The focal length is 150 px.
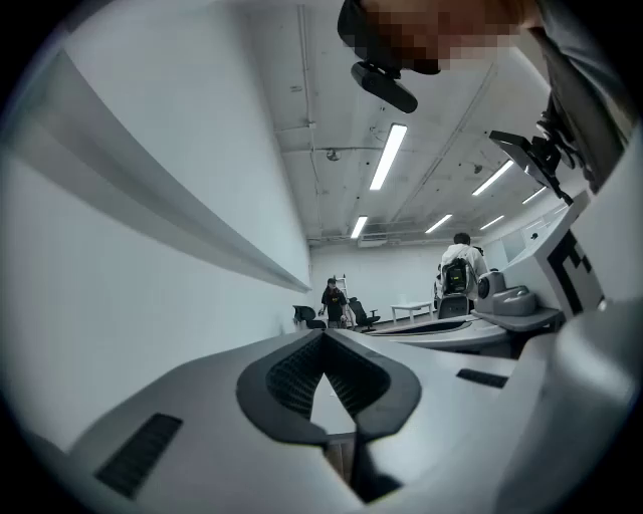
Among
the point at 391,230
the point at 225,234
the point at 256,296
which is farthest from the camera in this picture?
the point at 391,230

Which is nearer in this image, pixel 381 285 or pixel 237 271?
pixel 237 271

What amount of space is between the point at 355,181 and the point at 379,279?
340.8 cm

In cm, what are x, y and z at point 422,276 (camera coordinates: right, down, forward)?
(373.7, 74.6, 497.2)

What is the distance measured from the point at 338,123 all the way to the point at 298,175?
1.10m

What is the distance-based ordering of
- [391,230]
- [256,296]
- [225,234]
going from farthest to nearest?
[391,230] → [256,296] → [225,234]

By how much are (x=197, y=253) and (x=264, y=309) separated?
0.91m

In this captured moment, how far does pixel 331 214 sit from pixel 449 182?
3225mm

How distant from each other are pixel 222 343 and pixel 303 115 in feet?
7.68

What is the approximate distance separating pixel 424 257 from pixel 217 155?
20.995 ft

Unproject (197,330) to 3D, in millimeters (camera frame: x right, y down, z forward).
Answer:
(-562, 339, 534)

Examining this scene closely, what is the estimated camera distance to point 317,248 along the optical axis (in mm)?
5249

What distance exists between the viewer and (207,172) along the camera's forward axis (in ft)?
1.60

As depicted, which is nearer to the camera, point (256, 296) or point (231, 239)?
point (231, 239)

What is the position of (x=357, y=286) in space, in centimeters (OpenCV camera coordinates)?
(119.8, 101.2, 492.8)

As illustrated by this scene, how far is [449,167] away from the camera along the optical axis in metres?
2.48

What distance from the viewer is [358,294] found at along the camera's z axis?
15.958 feet

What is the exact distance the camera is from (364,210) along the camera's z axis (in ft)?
12.63

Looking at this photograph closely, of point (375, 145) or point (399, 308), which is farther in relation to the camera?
point (399, 308)

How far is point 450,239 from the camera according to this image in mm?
4885

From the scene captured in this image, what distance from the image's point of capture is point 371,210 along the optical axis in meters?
3.89

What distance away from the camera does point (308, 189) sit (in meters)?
2.87

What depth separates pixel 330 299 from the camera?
292.7 centimetres
